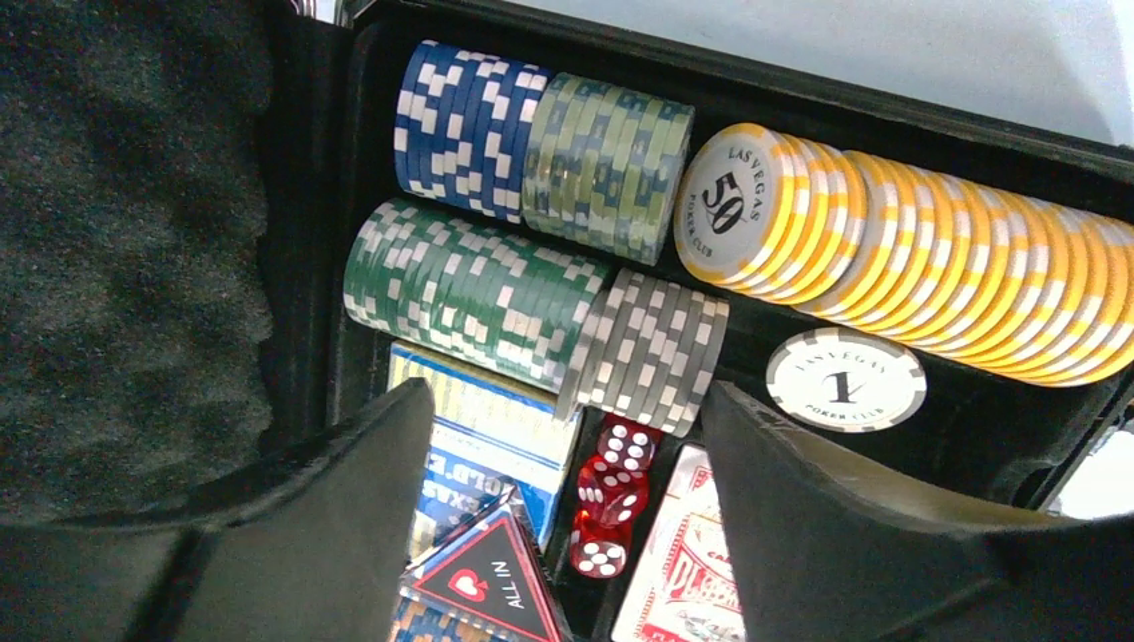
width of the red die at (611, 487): 1 inch
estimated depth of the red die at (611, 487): 7 inches
